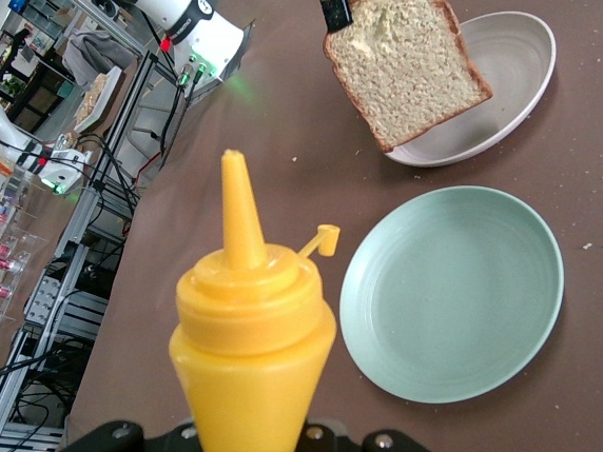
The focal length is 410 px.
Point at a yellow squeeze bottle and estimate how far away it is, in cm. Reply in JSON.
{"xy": [254, 334], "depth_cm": 9.3}
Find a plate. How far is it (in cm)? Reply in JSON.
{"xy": [451, 295], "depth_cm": 36.3}
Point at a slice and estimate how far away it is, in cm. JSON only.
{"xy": [404, 69], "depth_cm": 39.6}
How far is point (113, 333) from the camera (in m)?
0.789
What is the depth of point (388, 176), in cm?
48.6
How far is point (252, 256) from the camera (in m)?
0.098
